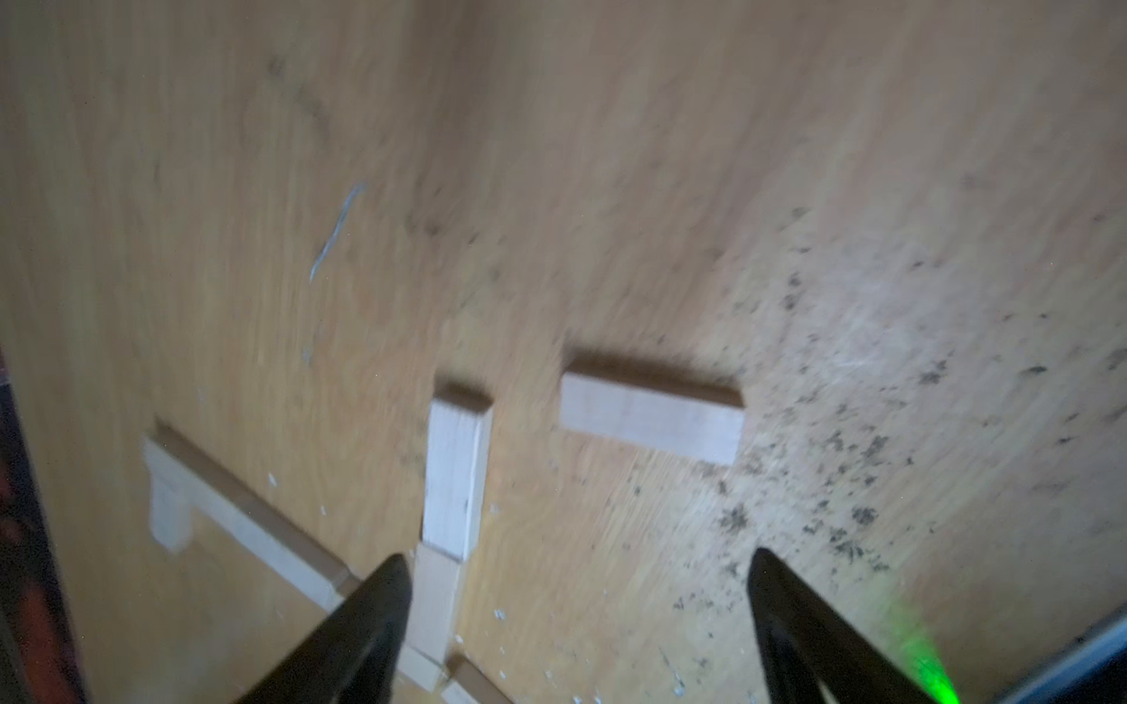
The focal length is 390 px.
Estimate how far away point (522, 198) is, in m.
0.164
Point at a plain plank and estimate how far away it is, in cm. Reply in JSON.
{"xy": [436, 580], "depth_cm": 23.4}
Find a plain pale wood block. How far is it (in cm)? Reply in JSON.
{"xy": [687, 426], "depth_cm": 15.4}
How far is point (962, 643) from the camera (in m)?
0.161
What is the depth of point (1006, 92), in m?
0.113
